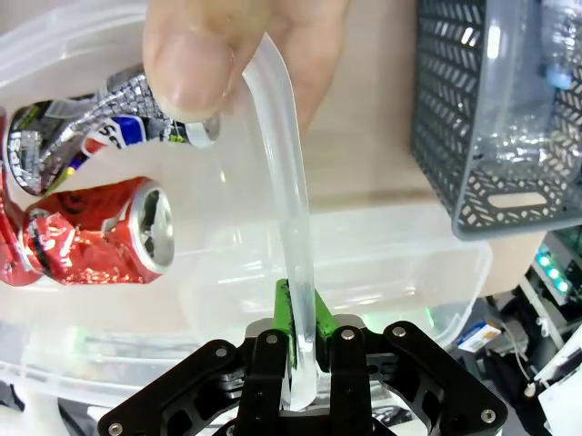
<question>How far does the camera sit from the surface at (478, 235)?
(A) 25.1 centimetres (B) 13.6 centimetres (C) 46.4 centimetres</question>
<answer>A</answer>
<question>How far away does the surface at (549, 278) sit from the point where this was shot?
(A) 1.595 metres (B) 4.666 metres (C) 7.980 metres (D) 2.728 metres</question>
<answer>A</answer>
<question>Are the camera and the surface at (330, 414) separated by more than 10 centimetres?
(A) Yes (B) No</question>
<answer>B</answer>
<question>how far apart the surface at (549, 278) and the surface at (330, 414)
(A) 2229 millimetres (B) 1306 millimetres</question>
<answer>A</answer>
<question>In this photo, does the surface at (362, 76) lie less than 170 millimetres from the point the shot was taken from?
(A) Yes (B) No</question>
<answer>B</answer>
